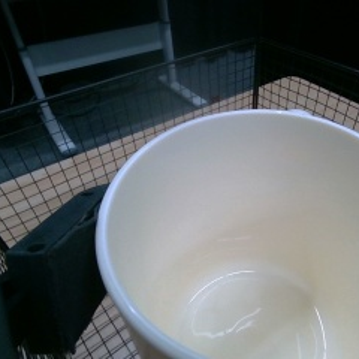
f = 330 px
Operator: Report the point-to-point distance between the spot at pixel <120, 92> and the mug at <270, 239>. In m, please.
Robot: 2.08 metres
Operator: Pick the farther one: the spot at pixel <120, 92> or the mug at <270, 239>.
Robot: the spot at pixel <120, 92>
Operator: Which is nearer to us in this shot, the spot at pixel <156, 53> or the spot at pixel <49, 178>?
Robot: the spot at pixel <49, 178>
Operator: Can you tell if the spot at pixel <27, 189> is closer to the camera than the spot at pixel <41, 42>? Answer yes or no.
Robot: yes
Operator: What depth does the camera see the spot at pixel <14, 48> at? In m, please.
Robot: 1.67 metres
